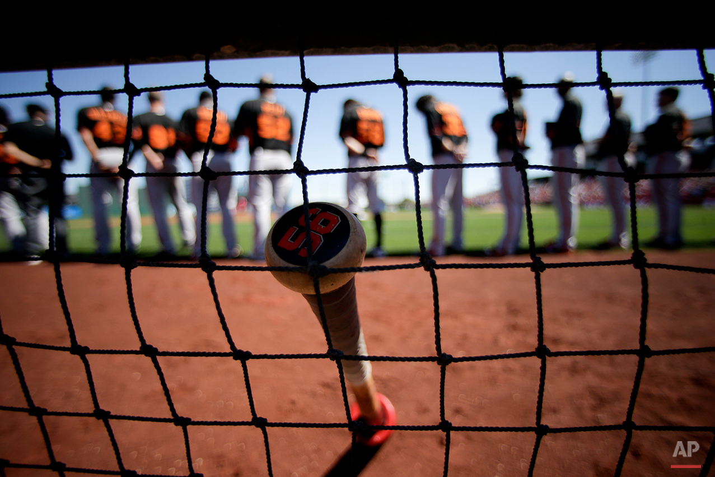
Q: At what distance from the camera does the baseball bat located at (333, 294) appear (inches)? Just the number.
A: 19.1
Q: Tell me if the baseball bat located at (333, 294) is wider than 1 inch. Yes or no?
A: Yes.
